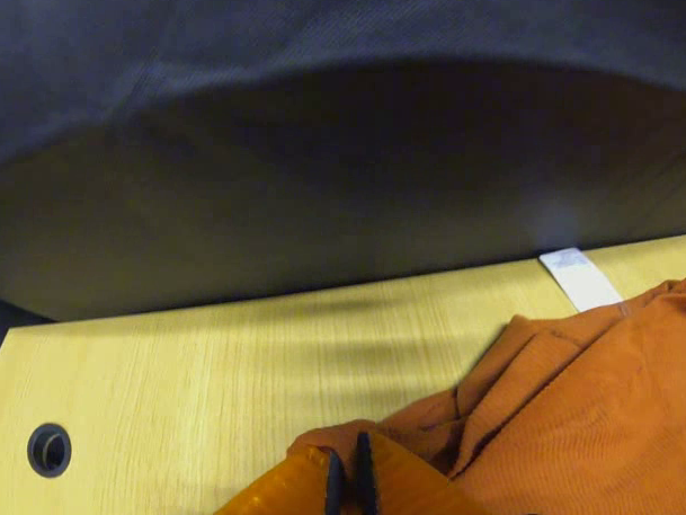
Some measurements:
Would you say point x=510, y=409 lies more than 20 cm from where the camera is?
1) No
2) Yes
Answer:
1) No
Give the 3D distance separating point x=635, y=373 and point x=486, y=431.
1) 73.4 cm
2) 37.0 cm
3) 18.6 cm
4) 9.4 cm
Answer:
4) 9.4 cm
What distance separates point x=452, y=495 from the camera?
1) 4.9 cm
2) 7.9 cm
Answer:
2) 7.9 cm
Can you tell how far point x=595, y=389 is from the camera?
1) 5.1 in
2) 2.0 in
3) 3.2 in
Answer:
1) 5.1 in
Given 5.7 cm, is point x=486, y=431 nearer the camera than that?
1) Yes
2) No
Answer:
2) No
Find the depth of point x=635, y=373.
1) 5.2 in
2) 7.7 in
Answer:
1) 5.2 in
